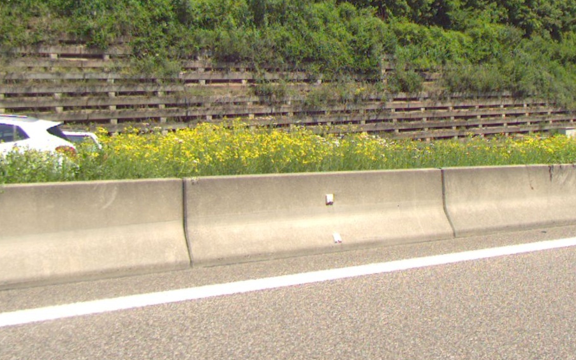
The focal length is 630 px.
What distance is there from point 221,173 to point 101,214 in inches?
67.5

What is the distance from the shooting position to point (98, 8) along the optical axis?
2880 centimetres

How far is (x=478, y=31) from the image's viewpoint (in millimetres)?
42063

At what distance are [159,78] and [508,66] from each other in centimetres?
2542

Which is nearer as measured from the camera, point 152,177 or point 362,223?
point 152,177

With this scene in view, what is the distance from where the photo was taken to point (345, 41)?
119ft

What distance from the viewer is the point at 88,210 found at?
5726 millimetres

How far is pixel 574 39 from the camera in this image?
49143 millimetres

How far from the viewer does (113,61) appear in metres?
29.0

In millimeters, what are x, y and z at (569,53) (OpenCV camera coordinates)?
(21991, -9514, 48792)

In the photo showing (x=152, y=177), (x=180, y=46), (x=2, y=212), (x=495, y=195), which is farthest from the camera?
(x=180, y=46)

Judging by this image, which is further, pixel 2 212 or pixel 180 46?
pixel 180 46

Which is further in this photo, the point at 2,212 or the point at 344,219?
the point at 344,219

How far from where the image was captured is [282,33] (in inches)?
1326

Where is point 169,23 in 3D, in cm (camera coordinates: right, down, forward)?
(-594, -749, 3067)

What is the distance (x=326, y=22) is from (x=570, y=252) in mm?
30692

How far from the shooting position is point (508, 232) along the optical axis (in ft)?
27.0

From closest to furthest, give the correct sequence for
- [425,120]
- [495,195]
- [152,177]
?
[152,177] < [495,195] < [425,120]

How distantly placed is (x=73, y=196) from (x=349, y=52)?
3215cm

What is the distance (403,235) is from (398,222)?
175mm

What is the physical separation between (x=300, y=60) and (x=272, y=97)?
2.98m

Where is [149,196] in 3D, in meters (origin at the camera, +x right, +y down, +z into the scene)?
(-1.33, 0.15, 6.05)

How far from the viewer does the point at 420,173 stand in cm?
789
